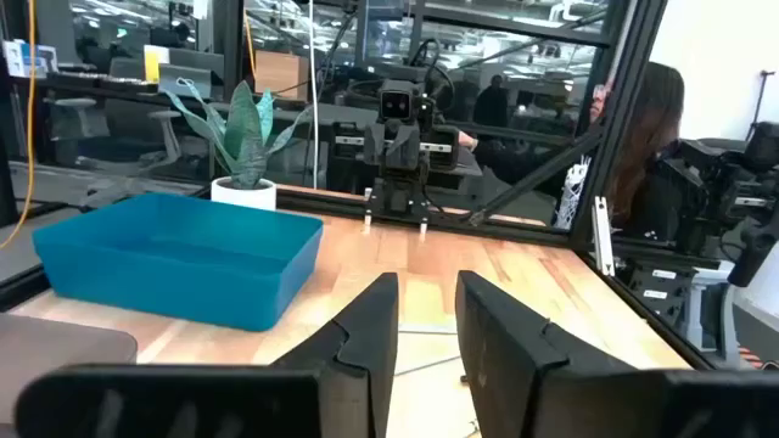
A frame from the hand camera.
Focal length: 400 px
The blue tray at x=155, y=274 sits 14 in from the gripper's fingertips.
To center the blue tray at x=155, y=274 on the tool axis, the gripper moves 9 in left and 5 in down.
